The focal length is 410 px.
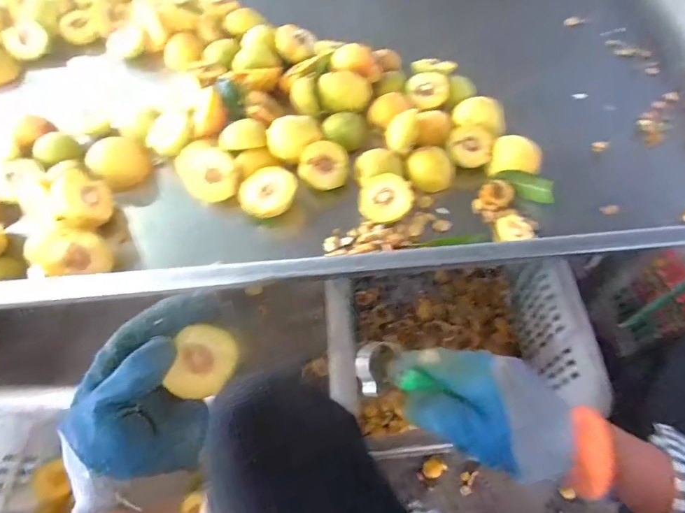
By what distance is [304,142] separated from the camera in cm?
51.3

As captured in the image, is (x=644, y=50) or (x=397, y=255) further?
(x=644, y=50)

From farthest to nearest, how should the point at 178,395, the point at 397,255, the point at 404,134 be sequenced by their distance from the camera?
the point at 404,134 → the point at 397,255 → the point at 178,395

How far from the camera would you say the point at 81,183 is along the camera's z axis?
50.0 centimetres

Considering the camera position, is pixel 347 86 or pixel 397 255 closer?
pixel 397 255

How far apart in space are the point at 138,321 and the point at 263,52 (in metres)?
0.445

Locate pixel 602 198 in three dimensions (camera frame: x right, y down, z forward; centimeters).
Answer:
(44.5, -10.0, 66.1)

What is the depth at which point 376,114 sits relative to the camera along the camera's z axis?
550mm

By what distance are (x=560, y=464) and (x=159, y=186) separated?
53.2 cm

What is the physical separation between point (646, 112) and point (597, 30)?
18.3 centimetres

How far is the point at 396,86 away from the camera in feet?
1.881

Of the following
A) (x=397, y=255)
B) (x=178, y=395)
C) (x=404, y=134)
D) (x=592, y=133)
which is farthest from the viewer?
(x=592, y=133)

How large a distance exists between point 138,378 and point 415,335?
1.996ft

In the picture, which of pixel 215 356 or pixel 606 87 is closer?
pixel 215 356

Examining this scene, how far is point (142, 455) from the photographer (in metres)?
0.278

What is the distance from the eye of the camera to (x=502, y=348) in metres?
0.764

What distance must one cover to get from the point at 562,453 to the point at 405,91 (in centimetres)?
48.4

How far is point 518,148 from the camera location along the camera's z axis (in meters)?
0.493

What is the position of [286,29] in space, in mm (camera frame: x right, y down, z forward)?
(-79, -333, 616)

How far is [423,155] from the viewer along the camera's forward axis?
1.664 ft

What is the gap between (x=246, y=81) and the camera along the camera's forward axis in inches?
22.30

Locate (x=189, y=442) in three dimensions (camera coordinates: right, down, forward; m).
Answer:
(-0.111, 0.137, 0.317)

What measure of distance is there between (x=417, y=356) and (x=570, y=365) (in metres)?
0.373
